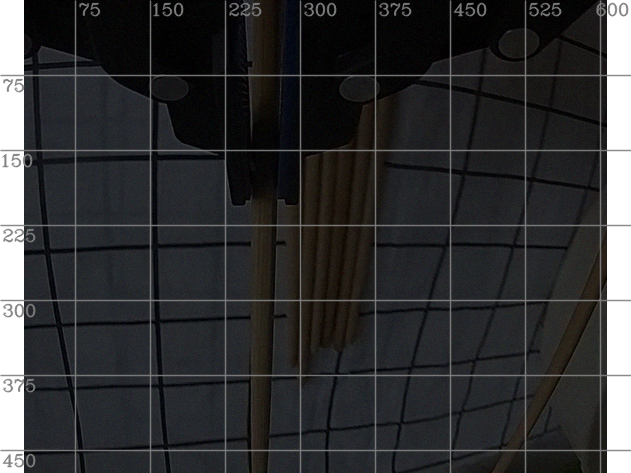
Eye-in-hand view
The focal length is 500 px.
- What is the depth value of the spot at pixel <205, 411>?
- 25.3 cm.
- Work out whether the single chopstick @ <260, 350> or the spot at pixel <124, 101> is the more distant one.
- The spot at pixel <124, 101>.
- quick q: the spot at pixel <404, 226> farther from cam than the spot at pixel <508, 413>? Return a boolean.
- False
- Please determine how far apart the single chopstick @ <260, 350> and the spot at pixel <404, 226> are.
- 11.7 cm.
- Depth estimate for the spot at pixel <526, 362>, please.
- 31.8 cm.
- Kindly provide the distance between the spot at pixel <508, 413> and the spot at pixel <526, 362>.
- 4.3 cm.
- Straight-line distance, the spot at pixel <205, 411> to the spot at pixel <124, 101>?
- 16.5 cm.
